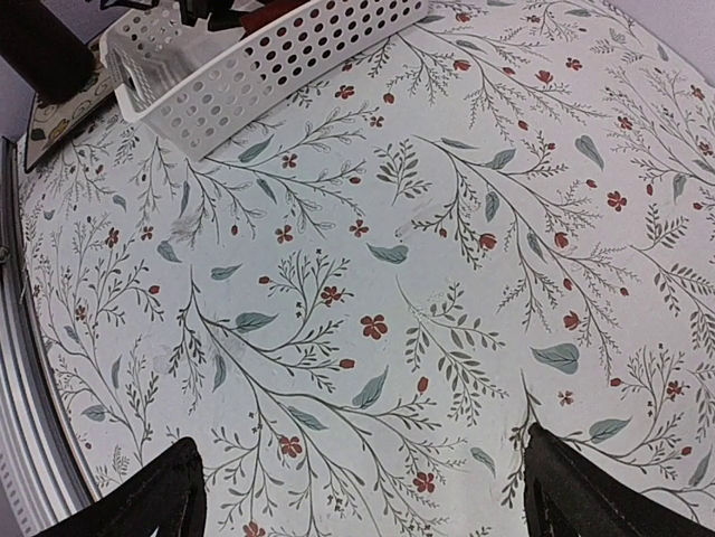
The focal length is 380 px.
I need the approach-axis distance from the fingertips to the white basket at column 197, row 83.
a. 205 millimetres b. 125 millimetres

a.

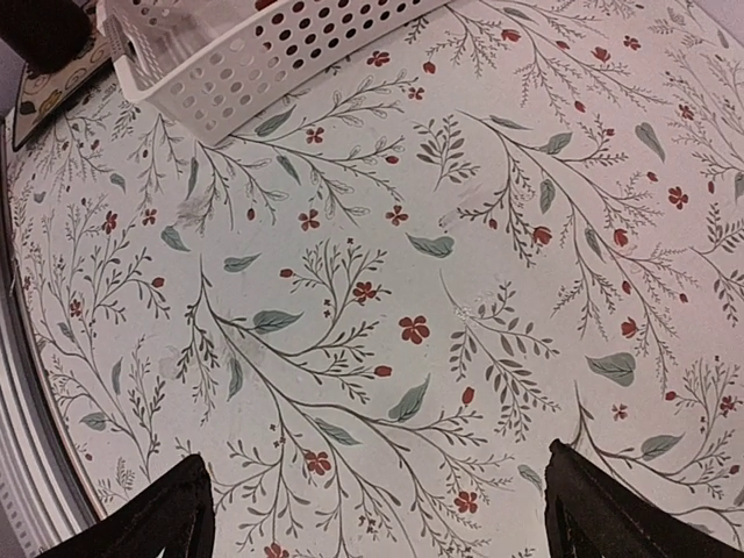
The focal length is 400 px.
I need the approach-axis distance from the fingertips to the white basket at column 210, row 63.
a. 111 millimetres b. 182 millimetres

b.

